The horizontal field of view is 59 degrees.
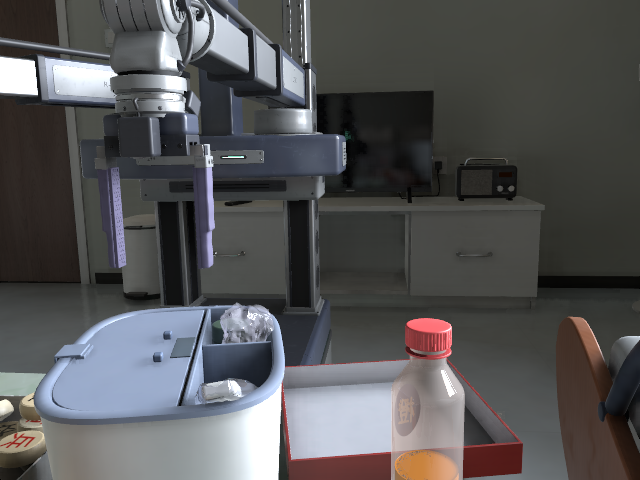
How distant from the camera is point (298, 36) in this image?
1.39 metres

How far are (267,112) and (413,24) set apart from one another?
1677 mm

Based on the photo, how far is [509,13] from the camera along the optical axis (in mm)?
2563

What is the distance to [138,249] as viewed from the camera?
2.61m

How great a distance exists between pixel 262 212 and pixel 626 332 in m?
1.50

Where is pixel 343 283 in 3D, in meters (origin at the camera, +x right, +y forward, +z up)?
(0.108, 2.584, -0.200)

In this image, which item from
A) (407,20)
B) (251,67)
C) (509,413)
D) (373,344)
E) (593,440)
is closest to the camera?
(593,440)

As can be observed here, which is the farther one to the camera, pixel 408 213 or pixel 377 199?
pixel 377 199

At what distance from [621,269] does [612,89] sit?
846 millimetres

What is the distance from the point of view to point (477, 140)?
267.1 cm

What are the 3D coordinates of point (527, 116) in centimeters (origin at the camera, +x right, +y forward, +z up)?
(96.9, 262.9, 57.7)

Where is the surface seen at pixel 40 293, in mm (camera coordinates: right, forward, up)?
(-1397, 2815, -267)

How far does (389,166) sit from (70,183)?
1.66 metres

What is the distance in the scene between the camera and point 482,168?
2.45m

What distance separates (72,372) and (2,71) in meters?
0.85

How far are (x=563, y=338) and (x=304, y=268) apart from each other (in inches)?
30.06

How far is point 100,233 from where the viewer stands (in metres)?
2.95

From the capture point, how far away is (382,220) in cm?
274.9

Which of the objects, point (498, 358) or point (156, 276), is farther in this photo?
point (156, 276)

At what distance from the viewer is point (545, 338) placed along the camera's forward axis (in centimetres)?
204.3

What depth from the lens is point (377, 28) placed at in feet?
8.64

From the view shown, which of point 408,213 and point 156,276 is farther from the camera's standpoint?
point 156,276

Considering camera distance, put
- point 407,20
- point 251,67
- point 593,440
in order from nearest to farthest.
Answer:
point 593,440 < point 251,67 < point 407,20
